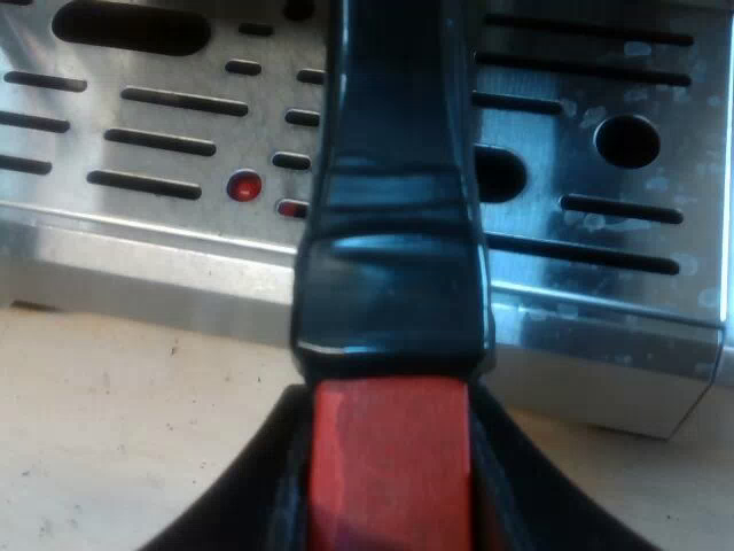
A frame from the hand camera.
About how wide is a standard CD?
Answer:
A standard CD is about 12 cm across.
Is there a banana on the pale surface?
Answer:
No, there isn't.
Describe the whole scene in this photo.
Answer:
A glossy black handle extends down over a shiny metal tray with slots and round holes cut into it. The tray sits on a pale, speckled surface. At the bottom, a blurry red block-like part sits between dark shapes, just below the end of the handle.
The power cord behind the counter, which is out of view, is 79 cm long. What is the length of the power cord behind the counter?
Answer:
The power cord is 79 cm long.
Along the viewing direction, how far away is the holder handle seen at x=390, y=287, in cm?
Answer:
Roughly 9.4 centimetres.
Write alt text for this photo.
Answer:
A close view of a glossy black handle over a slotted metal tray on a pale surface.
